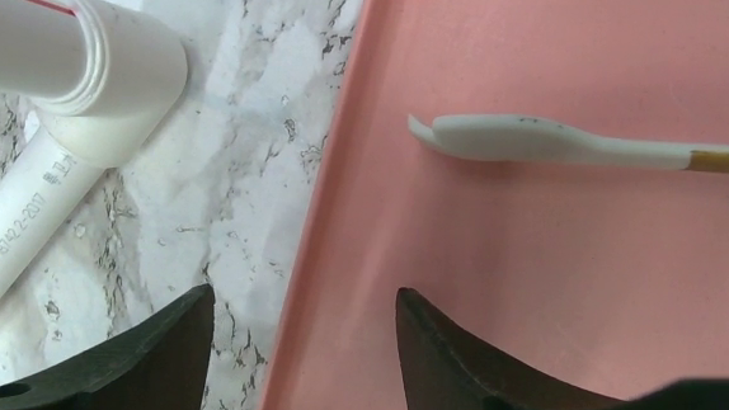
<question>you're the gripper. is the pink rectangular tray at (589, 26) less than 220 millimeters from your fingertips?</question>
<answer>yes</answer>
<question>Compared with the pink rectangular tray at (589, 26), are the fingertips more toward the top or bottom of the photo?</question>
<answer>bottom</answer>
